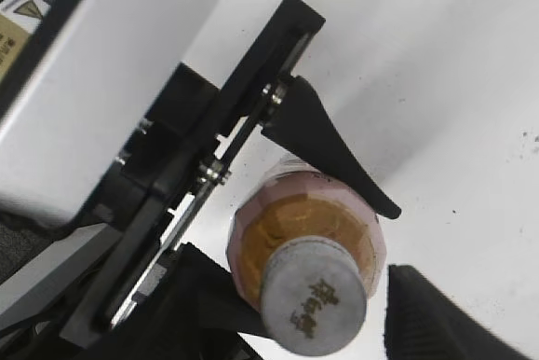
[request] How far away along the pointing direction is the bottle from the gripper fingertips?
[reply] 16 mm
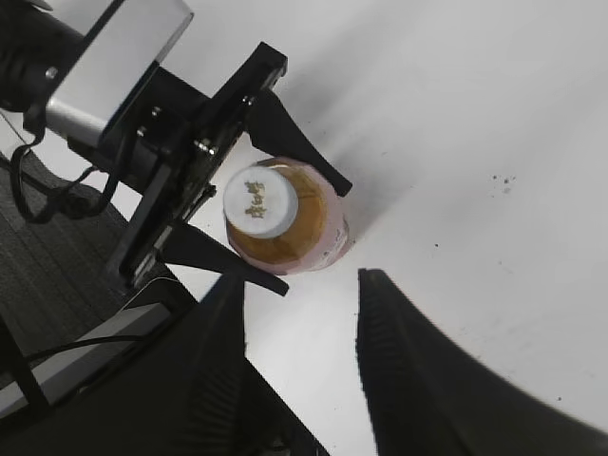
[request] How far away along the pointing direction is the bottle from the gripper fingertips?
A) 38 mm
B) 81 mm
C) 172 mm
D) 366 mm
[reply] B
